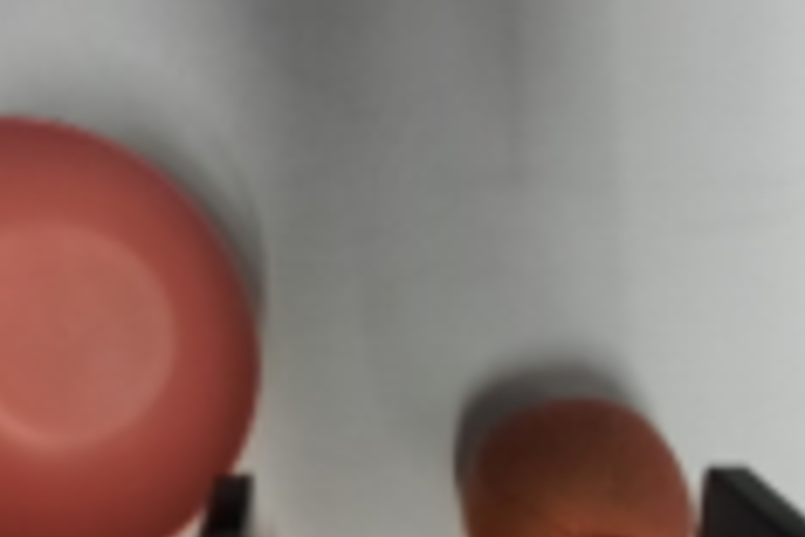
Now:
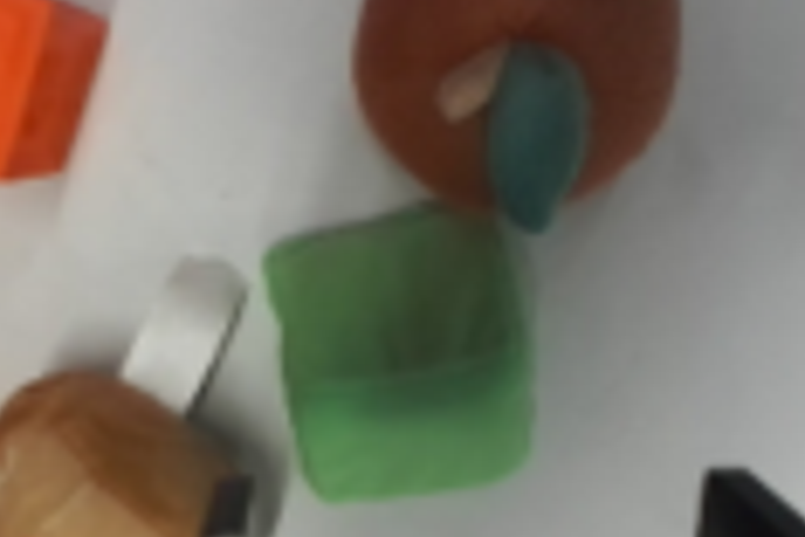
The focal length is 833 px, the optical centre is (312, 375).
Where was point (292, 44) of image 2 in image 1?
[408, 525]
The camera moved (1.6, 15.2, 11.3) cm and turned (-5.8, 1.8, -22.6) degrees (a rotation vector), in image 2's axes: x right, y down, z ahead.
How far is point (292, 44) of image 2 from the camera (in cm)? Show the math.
In image 1: (408, 525)
Lens distortion: small
Without the rotation = (408, 525) rotated by (5.8, -1.8, 22.6) degrees = (333, 461)
Disparity in y = 461 - 44 = 417 px
Pixels from centre = 461 - 375 = 86 px
Depth = (focal length * move down - pixels from centre * move ahead) / disparity = (833 * 15.2 - 86 * 11.3) / 417 = (12661.6 - 971.8) / 417 = 11689.8 / 417 = 28.0 cm
